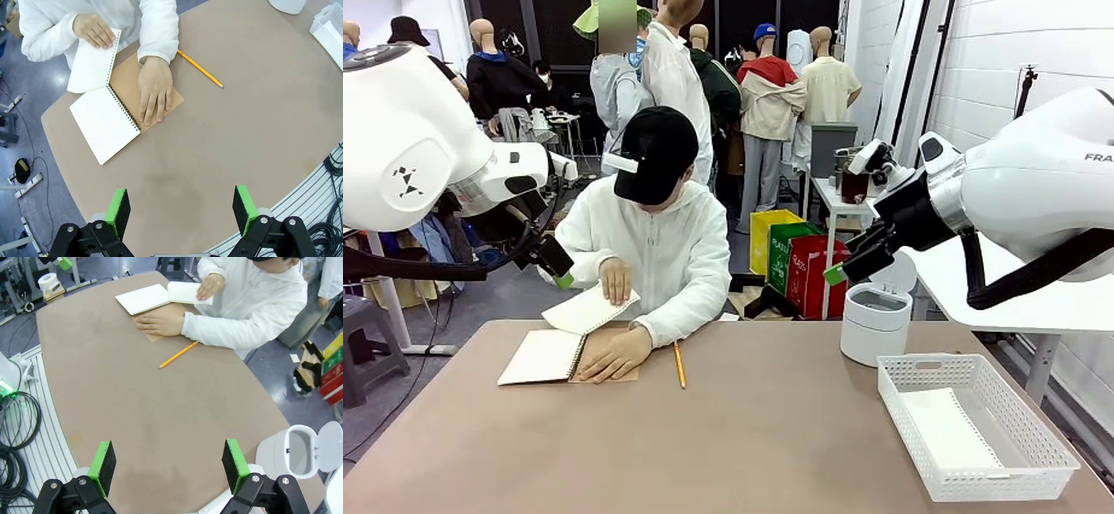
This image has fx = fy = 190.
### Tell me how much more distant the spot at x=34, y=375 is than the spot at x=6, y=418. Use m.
0.105 metres

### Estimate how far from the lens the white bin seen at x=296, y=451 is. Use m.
0.453 metres

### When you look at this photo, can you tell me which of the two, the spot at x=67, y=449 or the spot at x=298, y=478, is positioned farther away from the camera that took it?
the spot at x=67, y=449

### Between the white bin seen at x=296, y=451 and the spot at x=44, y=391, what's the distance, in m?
0.877 metres

